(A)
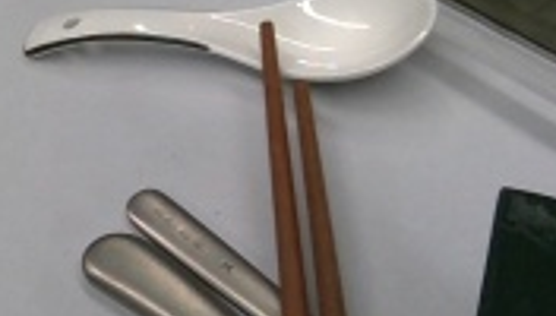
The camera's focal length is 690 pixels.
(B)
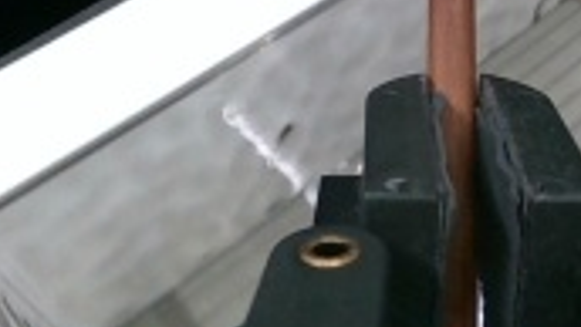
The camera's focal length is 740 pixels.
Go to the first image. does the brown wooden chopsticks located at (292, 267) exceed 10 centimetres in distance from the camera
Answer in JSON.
{"answer": true}

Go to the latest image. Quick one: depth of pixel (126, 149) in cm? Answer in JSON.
{"answer_cm": 21.1}

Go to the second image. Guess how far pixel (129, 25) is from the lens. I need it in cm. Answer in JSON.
{"answer_cm": 34.9}

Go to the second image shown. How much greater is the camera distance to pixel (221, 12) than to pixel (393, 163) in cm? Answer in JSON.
{"answer_cm": 26.2}

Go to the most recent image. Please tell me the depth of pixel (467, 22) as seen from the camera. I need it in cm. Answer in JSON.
{"answer_cm": 10.8}

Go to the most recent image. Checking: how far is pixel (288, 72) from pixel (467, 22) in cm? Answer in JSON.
{"answer_cm": 12.7}

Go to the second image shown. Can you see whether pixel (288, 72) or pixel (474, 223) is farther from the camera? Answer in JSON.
{"answer": "pixel (288, 72)"}

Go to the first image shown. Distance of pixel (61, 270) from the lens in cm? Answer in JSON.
{"answer_cm": 17.9}

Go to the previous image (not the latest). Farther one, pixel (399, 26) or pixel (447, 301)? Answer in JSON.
{"answer": "pixel (399, 26)"}

